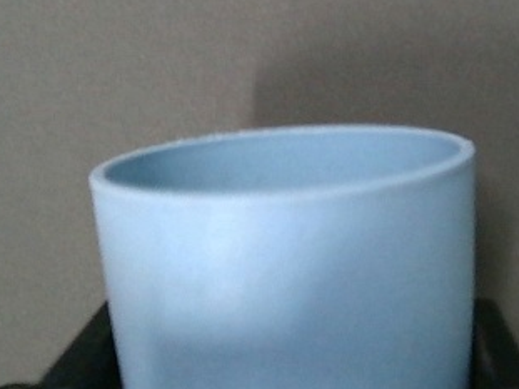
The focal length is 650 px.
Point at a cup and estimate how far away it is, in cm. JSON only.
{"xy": [289, 266], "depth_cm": 10.2}
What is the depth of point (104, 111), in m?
0.20
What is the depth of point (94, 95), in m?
0.20
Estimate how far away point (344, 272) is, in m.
0.10
